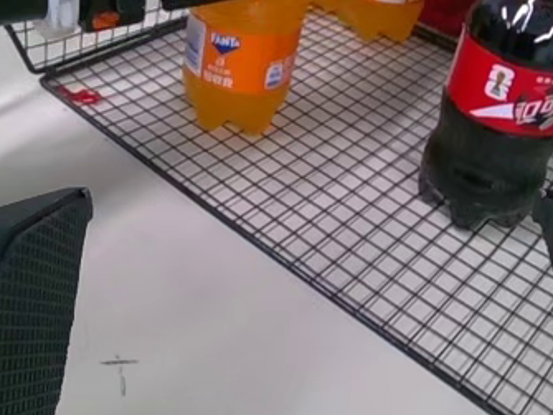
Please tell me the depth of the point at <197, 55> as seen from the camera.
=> 34.8 centimetres.
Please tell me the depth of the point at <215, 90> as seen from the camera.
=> 35.5 centimetres.
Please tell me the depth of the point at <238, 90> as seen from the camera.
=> 35.4 centimetres.
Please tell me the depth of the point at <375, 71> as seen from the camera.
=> 45.3 centimetres.
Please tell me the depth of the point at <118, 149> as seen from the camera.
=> 35.5 centimetres.
